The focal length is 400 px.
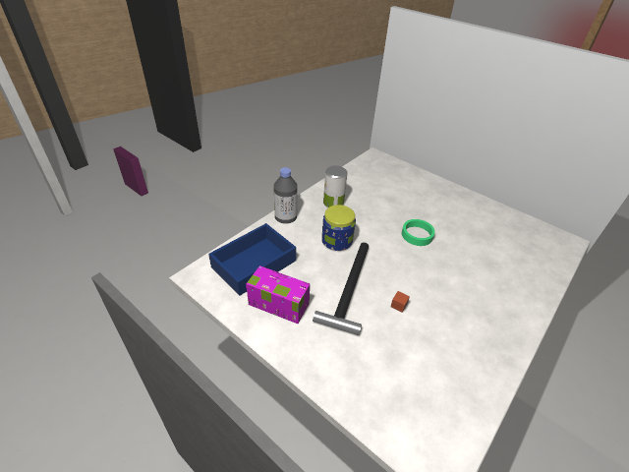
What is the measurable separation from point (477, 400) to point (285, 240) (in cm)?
57.7

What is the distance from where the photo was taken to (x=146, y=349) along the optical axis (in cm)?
83.9

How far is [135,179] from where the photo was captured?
8.470 ft

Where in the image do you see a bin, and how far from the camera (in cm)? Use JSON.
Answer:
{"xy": [252, 256], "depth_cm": 108.2}

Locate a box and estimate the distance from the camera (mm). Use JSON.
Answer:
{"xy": [278, 294], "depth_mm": 893}

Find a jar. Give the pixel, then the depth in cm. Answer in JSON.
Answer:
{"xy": [338, 227], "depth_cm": 105.7}

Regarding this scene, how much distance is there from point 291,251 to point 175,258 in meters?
1.42

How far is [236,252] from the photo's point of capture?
3.534ft

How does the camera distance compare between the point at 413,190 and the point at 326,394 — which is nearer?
the point at 326,394

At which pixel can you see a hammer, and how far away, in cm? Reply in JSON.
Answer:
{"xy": [345, 299], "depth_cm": 95.7}

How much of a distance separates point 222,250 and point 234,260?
0.162ft

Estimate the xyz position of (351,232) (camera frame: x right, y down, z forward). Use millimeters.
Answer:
(100, -9, 1081)

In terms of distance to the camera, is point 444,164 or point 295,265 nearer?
point 295,265

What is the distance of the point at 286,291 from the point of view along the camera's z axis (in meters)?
0.90

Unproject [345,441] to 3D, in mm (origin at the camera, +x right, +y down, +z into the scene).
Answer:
(121, 804, 1568)

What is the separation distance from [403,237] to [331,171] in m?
0.29

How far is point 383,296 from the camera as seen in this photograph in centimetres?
100.1

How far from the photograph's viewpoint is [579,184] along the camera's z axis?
1.13 m

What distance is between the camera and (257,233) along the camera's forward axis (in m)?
1.10

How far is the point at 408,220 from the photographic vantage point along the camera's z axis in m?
1.19

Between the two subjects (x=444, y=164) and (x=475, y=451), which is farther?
(x=444, y=164)
